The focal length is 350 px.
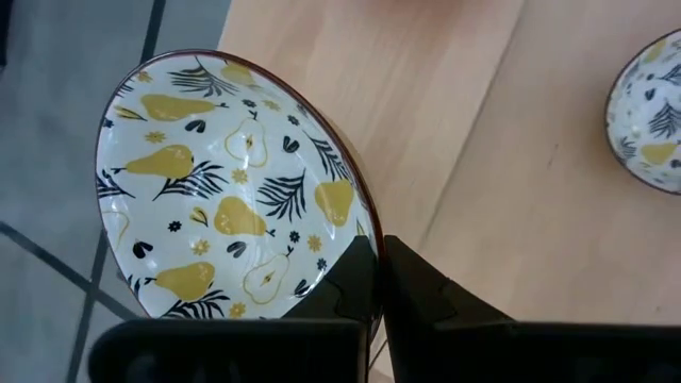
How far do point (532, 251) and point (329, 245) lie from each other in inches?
10.90

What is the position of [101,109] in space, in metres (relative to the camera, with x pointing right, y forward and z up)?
(-1.197, 1.687, 0.426)

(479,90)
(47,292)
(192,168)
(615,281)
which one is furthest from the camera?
(47,292)

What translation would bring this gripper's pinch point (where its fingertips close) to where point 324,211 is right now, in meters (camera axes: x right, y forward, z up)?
(-0.018, 0.028, 0.013)

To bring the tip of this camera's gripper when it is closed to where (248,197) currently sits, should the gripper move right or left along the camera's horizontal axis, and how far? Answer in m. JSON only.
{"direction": "left", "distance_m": 0.052}

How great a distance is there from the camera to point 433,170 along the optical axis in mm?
217

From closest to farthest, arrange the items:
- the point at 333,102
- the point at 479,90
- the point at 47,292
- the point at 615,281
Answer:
the point at 479,90
the point at 333,102
the point at 615,281
the point at 47,292

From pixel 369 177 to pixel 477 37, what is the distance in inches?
4.18

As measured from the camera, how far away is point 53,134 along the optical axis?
1811 mm

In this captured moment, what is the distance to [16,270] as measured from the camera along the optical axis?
1971 mm

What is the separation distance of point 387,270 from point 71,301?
2.339 m

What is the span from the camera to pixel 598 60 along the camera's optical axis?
12.12 inches

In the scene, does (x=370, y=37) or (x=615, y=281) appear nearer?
(x=370, y=37)

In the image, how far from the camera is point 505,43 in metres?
0.199

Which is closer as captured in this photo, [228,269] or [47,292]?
[228,269]

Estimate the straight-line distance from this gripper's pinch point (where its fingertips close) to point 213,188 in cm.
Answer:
8.3

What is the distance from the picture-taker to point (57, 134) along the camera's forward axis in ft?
5.902

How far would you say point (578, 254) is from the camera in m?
0.321

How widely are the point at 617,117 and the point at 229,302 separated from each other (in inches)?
12.95

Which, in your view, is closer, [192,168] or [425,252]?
[192,168]

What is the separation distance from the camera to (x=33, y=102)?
1.853m

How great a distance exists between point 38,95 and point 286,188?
240.2cm

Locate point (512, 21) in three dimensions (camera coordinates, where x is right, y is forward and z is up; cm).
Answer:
(9.7, 19.7, 10.0)

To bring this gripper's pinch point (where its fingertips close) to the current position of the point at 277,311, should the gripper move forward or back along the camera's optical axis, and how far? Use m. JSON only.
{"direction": "forward", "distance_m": 0.037}

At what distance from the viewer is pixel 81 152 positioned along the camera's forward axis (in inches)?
68.81

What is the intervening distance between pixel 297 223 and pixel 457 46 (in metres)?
0.149

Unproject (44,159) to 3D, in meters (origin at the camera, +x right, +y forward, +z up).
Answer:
(-1.619, 1.842, 0.195)
